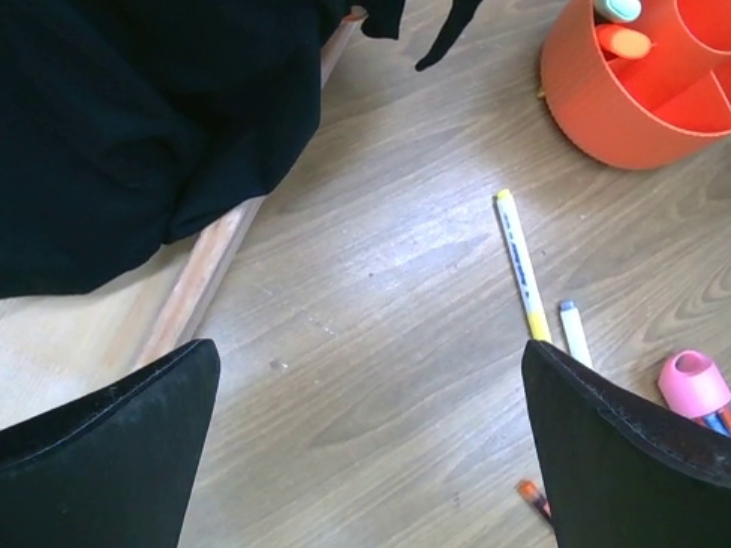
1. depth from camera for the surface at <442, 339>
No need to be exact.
41 cm
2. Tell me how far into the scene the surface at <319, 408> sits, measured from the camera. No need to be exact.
39 cm
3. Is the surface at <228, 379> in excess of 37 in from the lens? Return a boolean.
False
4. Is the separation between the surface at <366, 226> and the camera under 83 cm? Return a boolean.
True
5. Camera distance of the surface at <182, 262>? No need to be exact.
38 cm
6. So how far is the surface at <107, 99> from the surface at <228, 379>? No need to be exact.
19 cm
